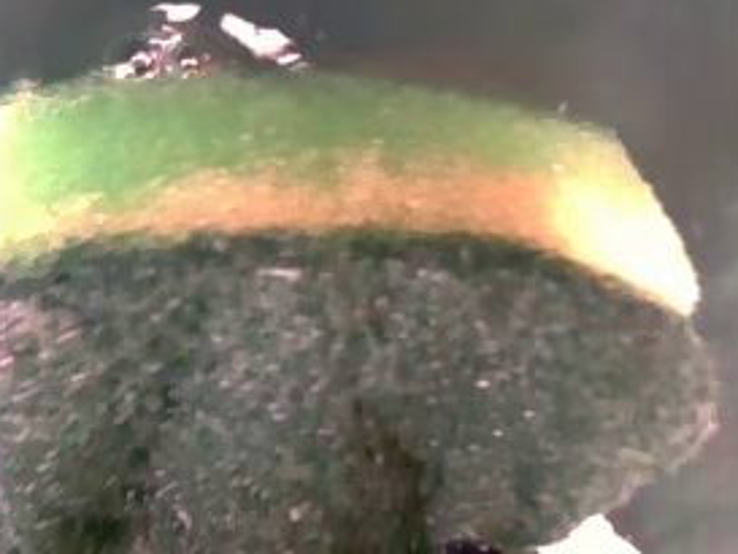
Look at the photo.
<question>Please tell me the depth of the green-and-yellow scouring sponge at (320, 317) as seen from the camera. Use millimetres. Answer in a sentence.</question>
<answer>The range from the camera to the green-and-yellow scouring sponge at (320, 317) is 63 millimetres.</answer>
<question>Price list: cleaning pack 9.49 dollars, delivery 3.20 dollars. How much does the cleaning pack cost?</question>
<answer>The cleaning pack costs 9.49 dollars.</answer>
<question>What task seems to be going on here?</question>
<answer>The camera seems to be close to a sponge-like object, perhaps to pick it up, though no grasp can be seen.</answer>
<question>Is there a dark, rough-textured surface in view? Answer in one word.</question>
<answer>Yes</answer>
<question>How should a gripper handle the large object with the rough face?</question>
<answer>Grip it gently by its sides, since it looks like a soft sponge that could squash.</answer>
